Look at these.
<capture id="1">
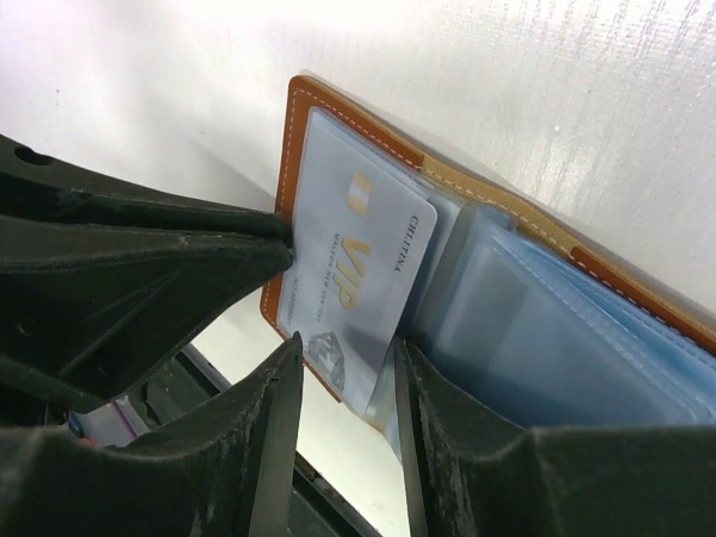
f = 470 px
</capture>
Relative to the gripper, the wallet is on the right.
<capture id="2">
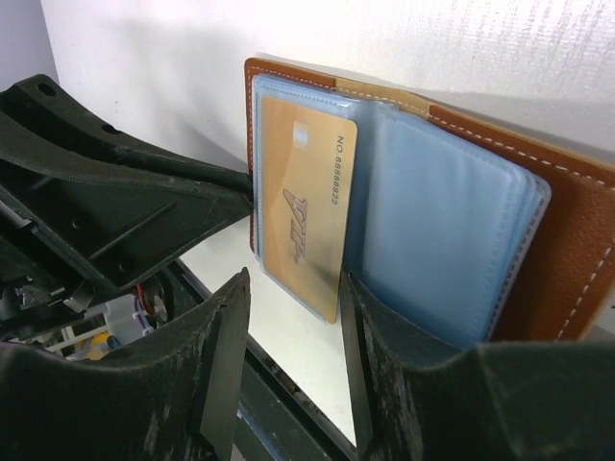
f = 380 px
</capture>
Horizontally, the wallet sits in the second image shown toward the right.
